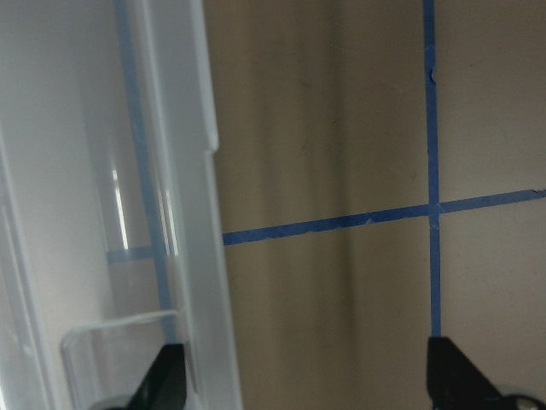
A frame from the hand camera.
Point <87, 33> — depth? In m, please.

0.270 m

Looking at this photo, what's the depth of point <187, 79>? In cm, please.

28.9 cm

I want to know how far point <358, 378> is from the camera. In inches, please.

14.3 in

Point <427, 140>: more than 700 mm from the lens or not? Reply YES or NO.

NO

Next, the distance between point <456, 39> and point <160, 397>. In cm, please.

33.7 cm

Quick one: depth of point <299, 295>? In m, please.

0.337 m

